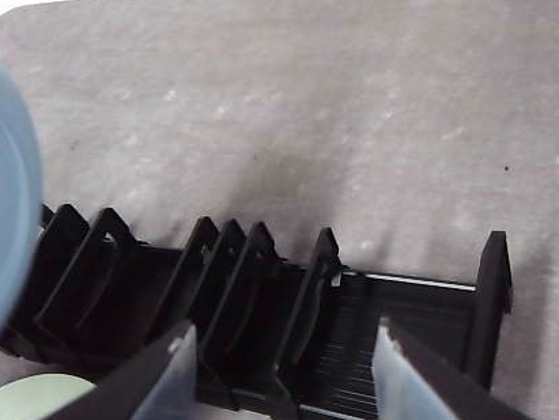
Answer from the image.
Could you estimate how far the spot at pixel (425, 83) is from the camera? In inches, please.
22.0 inches.
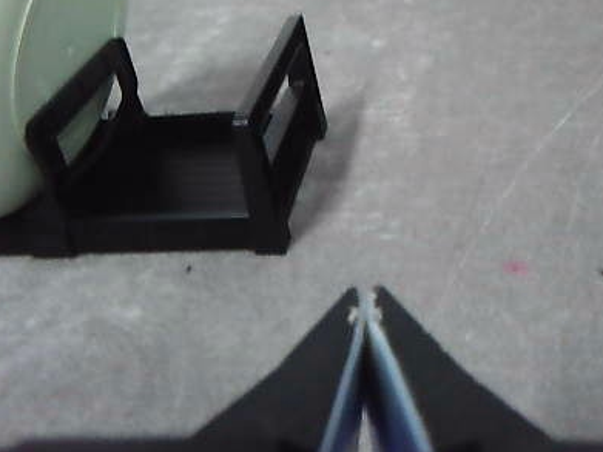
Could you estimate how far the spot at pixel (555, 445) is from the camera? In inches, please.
2.3 inches.
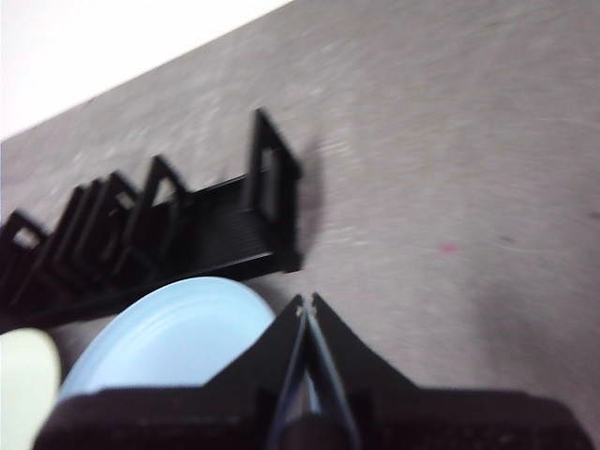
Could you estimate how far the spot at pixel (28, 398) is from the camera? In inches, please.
14.8 inches.
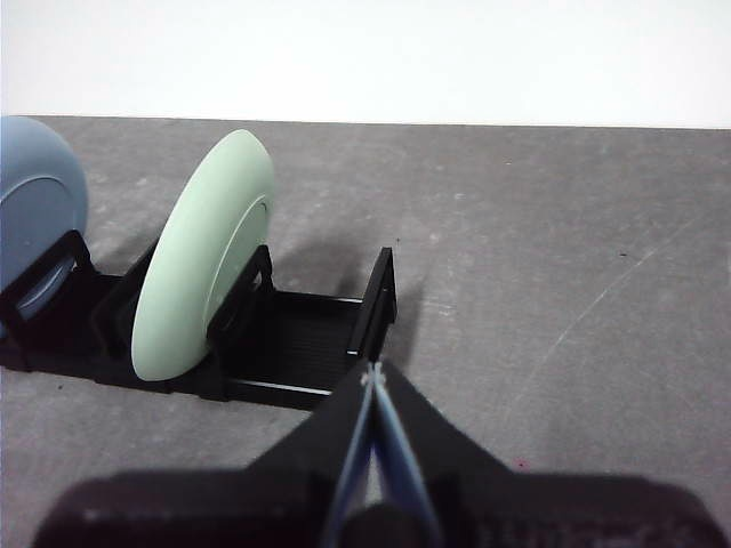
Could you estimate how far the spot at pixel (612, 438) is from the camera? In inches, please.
14.2 inches.
